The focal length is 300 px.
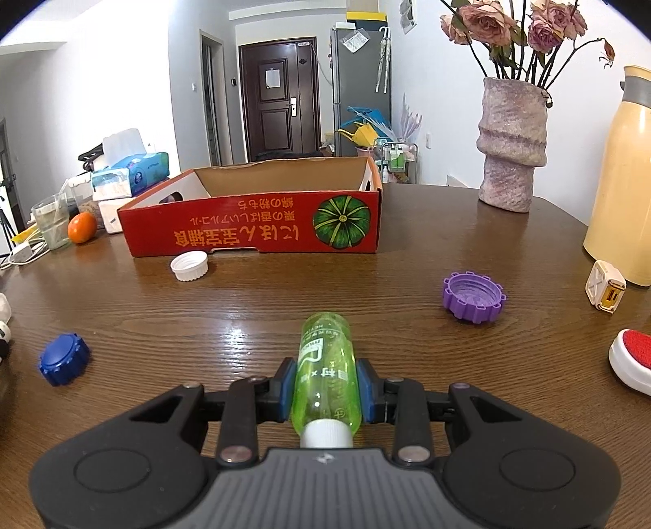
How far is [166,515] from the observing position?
1.38 inches

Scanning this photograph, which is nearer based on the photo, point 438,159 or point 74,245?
point 74,245

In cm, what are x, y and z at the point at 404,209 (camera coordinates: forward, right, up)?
(44.4, 11.8, 12.9)

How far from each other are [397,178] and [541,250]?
5.588 ft

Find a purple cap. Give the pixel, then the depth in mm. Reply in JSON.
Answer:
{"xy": [474, 297], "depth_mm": 227}

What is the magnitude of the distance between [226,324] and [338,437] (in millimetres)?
167

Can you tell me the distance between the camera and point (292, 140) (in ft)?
13.839

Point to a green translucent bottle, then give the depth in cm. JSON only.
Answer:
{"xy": [326, 362], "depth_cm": 12.4}

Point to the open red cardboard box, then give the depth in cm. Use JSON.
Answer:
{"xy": [261, 234], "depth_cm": 31.8}

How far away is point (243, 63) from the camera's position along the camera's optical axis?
346.4 centimetres

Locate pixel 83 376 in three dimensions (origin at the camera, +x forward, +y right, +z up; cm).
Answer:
(18.0, -19.8, -6.7)

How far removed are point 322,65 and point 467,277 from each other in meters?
4.697

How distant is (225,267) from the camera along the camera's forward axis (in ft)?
1.022

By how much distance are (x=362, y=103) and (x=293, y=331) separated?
295.2 centimetres

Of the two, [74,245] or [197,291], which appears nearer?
[197,291]

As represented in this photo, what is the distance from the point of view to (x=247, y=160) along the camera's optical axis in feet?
14.313

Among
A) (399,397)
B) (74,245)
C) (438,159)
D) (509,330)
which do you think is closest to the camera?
(399,397)

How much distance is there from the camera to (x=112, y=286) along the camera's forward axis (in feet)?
0.963

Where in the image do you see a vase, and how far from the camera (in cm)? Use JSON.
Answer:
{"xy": [513, 151], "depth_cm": 39.1}

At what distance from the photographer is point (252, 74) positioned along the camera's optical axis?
3577 mm

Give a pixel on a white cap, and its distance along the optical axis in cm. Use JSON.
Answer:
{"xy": [190, 265], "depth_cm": 28.8}

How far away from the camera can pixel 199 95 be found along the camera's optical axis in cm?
256.0
